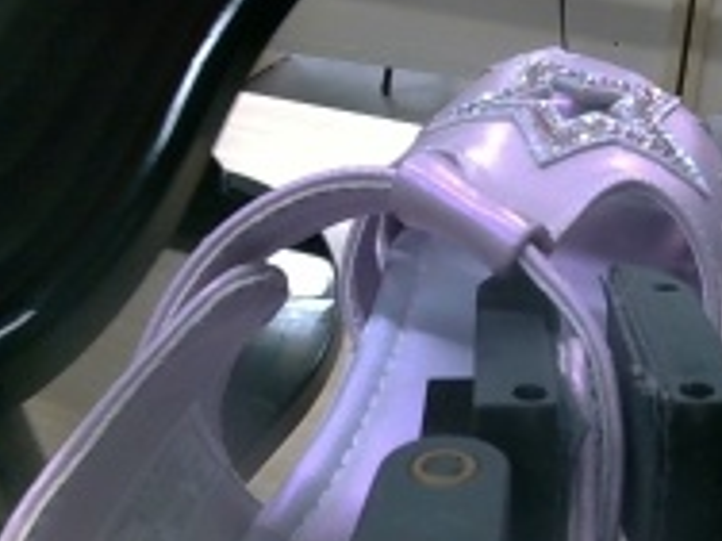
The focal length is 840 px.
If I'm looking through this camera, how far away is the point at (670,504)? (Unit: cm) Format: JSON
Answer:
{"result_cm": 7.5}
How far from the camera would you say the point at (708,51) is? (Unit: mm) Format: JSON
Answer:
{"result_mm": 1454}
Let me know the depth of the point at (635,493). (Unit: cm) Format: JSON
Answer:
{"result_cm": 8.0}
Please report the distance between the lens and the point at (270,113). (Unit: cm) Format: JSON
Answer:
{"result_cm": 58.3}
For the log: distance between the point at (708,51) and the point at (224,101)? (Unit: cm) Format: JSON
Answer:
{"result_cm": 142.8}
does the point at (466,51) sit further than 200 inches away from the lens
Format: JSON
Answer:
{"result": false}
